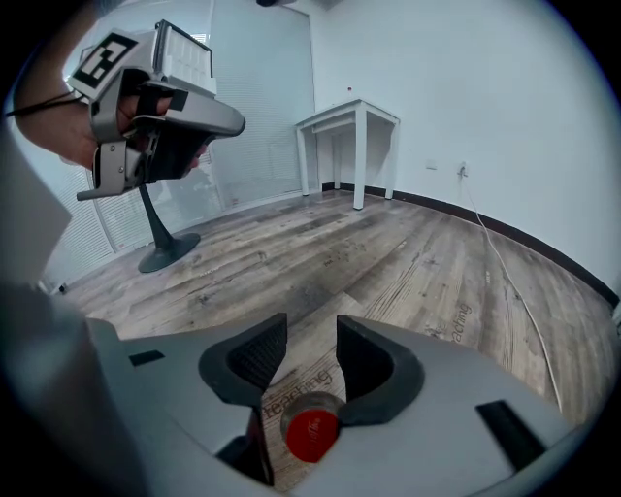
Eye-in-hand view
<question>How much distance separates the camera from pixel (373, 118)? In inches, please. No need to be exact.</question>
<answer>35</answer>
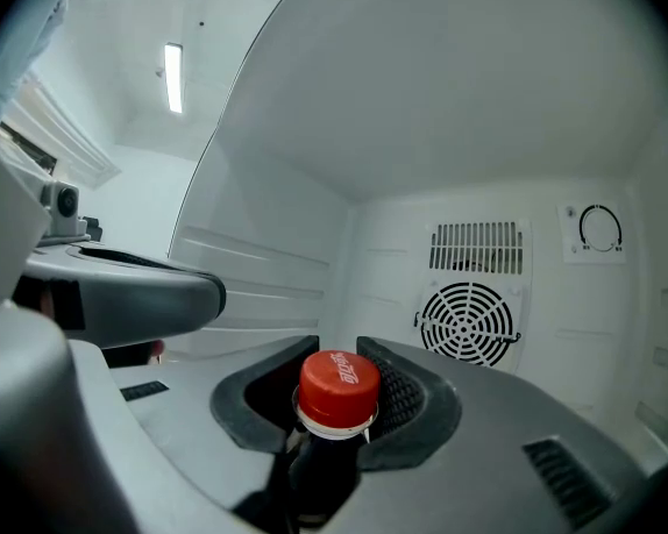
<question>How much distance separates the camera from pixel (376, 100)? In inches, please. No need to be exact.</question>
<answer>3</answer>
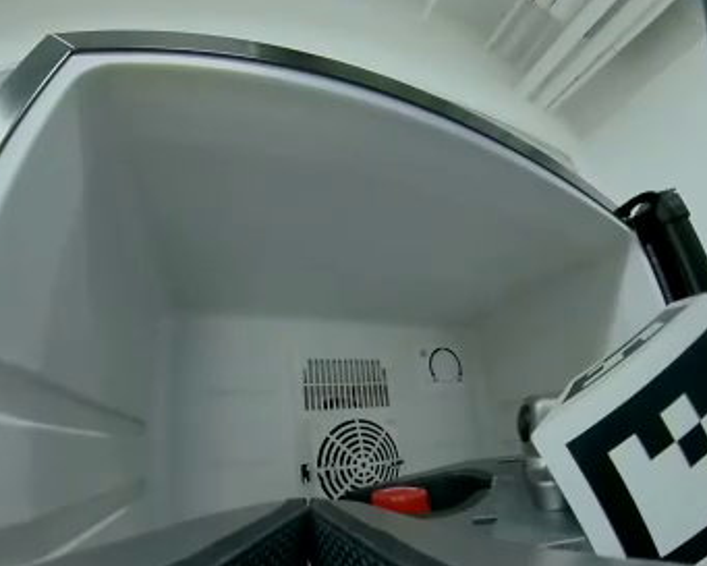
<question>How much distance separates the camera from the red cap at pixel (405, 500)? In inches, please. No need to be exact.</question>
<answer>5</answer>
